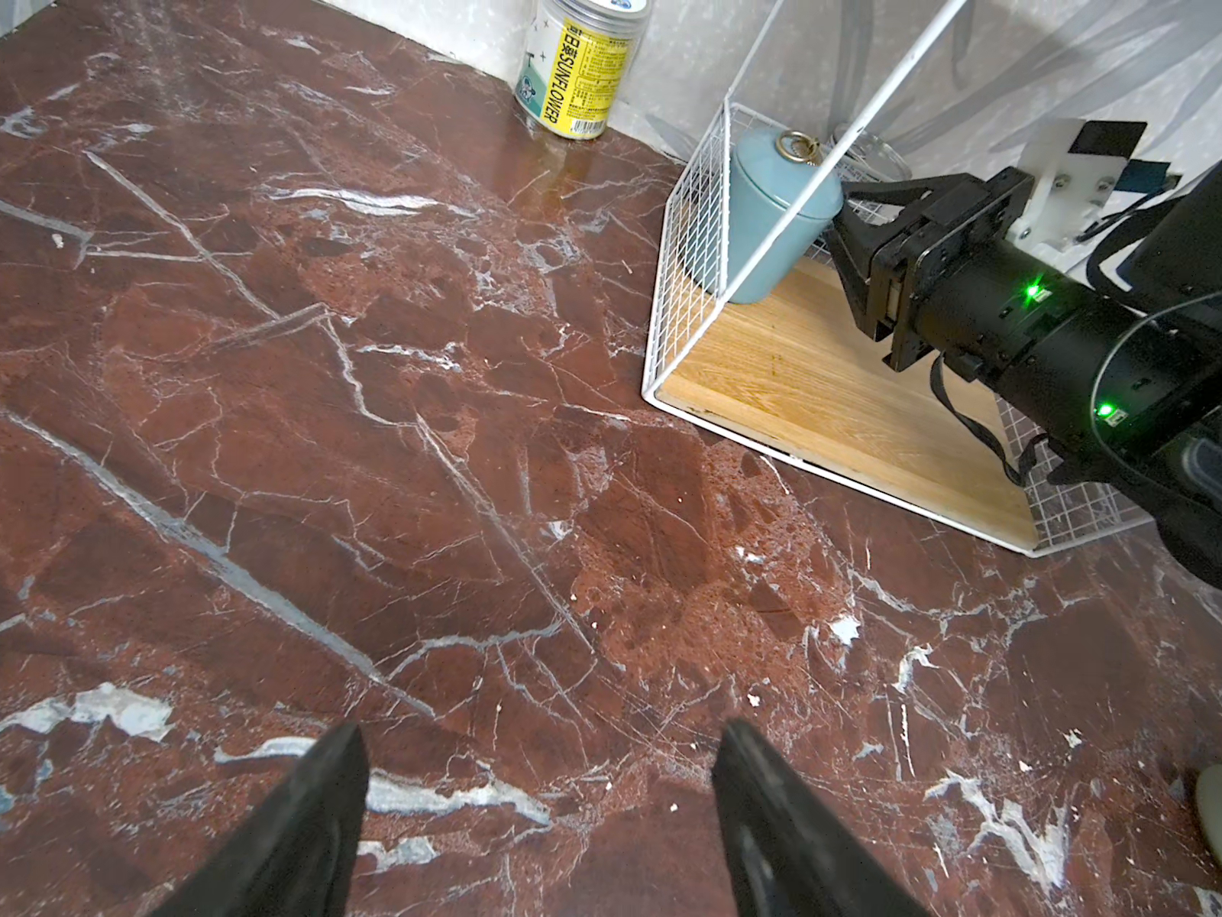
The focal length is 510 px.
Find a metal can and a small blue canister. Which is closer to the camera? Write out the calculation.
Metal can: pixel (580, 40), depth ~ 36.4 cm
Small blue canister: pixel (774, 157), depth ~ 30.1 cm
Comparison: 30.1 < 36.4
Closer to the camera: small blue canister
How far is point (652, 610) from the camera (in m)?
0.259
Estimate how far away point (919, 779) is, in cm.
26.2
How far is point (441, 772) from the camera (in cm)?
20.2
